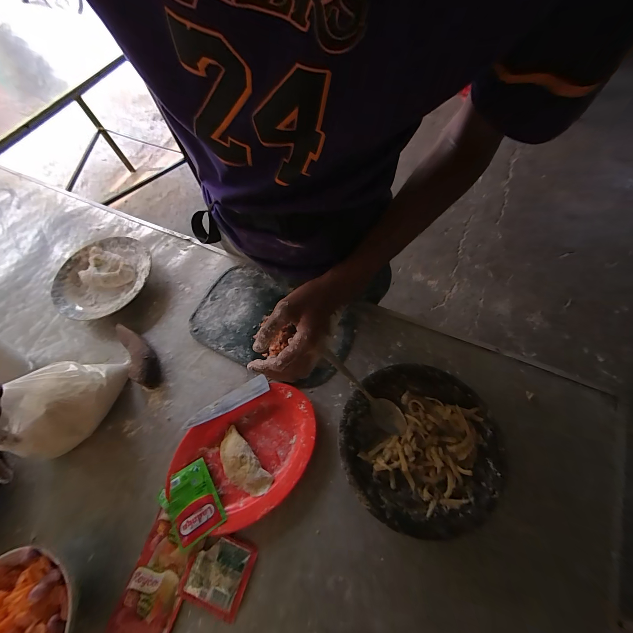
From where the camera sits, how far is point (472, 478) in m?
0.351

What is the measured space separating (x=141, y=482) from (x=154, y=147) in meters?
2.360

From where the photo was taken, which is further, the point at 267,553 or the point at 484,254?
the point at 484,254

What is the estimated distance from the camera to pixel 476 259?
54.44 inches

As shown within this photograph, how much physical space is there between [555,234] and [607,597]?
1.523 metres

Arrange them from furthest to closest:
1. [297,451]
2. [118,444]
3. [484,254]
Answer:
[484,254] → [118,444] → [297,451]

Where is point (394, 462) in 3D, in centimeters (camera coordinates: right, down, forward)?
(10.1, 19.0, 36.1)

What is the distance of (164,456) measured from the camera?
1.421 feet

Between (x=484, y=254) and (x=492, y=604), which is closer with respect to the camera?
(x=492, y=604)

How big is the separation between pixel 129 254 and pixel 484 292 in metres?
1.376

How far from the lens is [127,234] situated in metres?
0.673

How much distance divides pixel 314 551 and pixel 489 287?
1337 millimetres

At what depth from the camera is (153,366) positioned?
491mm

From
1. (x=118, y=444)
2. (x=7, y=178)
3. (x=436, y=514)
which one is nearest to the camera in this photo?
(x=436, y=514)

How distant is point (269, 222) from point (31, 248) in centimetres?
71.6

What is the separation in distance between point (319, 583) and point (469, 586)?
182 millimetres

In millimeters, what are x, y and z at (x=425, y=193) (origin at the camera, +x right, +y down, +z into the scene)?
(127, -142, 322)

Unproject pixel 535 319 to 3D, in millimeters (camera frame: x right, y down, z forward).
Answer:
(956, 14, 1207)

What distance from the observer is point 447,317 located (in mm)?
1270

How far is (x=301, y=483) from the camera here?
0.399 meters

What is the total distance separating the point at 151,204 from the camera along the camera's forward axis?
178.1cm

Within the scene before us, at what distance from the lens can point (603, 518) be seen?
0.328 metres
